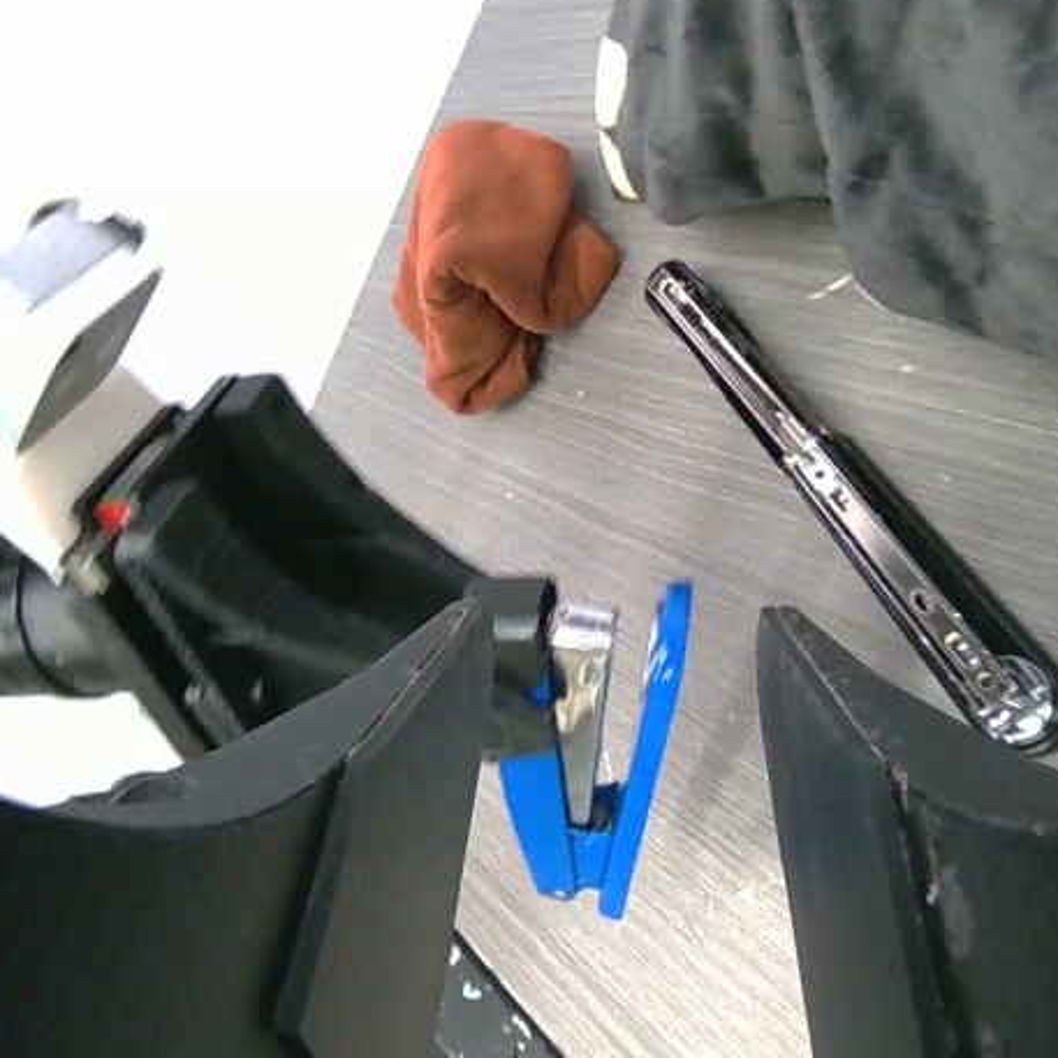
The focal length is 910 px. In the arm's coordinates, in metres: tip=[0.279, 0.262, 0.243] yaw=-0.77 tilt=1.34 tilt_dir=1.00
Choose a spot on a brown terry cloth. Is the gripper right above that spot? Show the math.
Brown terry cloth: at (505, 265)
Where the gripper would land: (1045, 761)
Error right in the image ≈ -0.210 m
Error up in the image ≈ 0.263 m
Image right, in the arm's axes = (cos(yaw), sin(yaw)) = (cos(-0.77), sin(-0.77)) = (0.718, -0.696)
Image up, in the arm's axes = (-sin(yaw), cos(yaw)) = (0.696, 0.718)
Move = error right × image right + error up × image up = -0.210 × (0.718, -0.696) + 0.263 × (0.696, 0.718) = (0.032, 0.335) m
New position = tip + move = (0.279, 0.262) + (0.032, 0.335) = (0.311, 0.597) m
Length of the move = √(0.032² + 0.335²) = 0.337 m
Lined up (within 0.02 m)? 0.337 ≥ 0.02, so no
